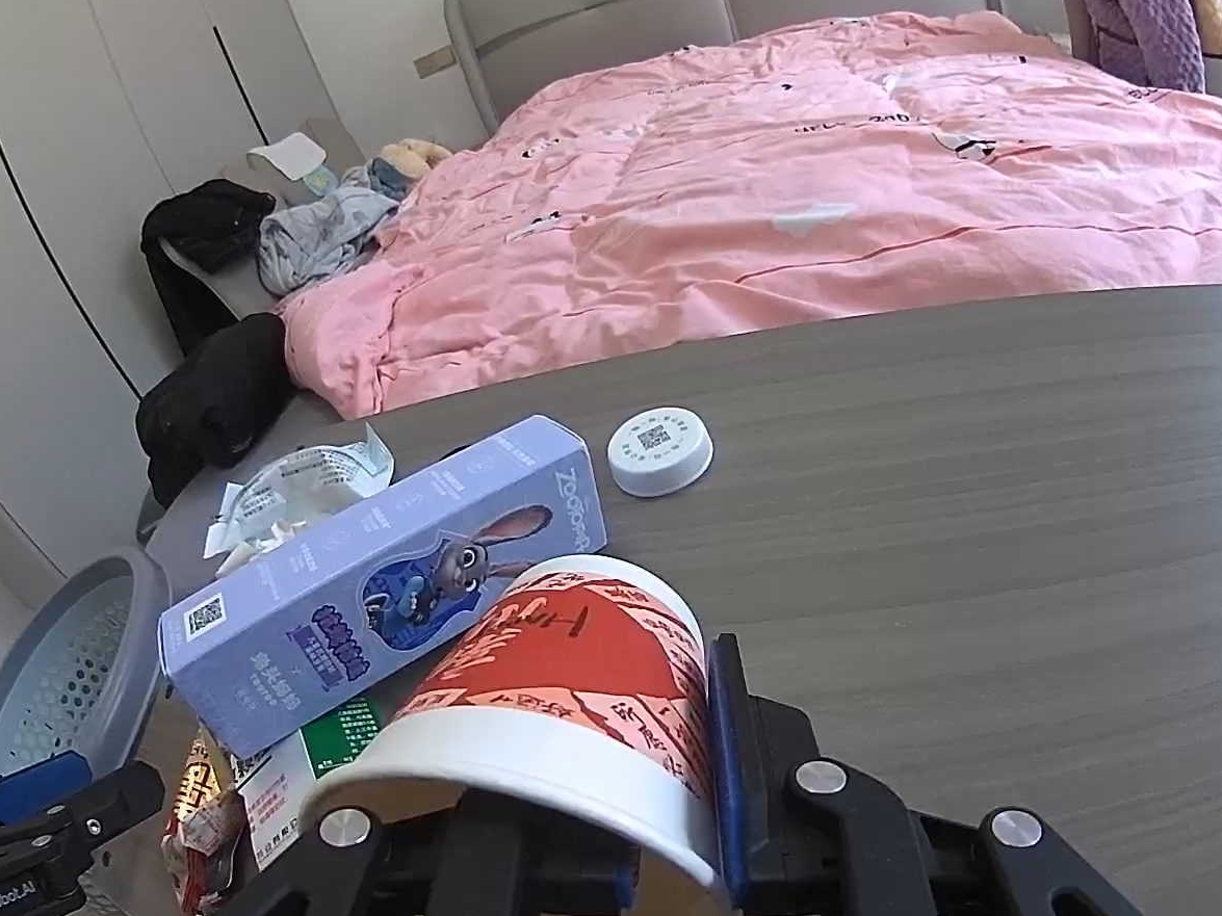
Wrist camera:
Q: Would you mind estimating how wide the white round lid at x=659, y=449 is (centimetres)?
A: 3.9 centimetres
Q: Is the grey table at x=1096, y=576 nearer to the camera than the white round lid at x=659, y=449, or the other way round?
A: the grey table
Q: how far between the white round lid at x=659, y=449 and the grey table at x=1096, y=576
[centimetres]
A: 15.7 centimetres
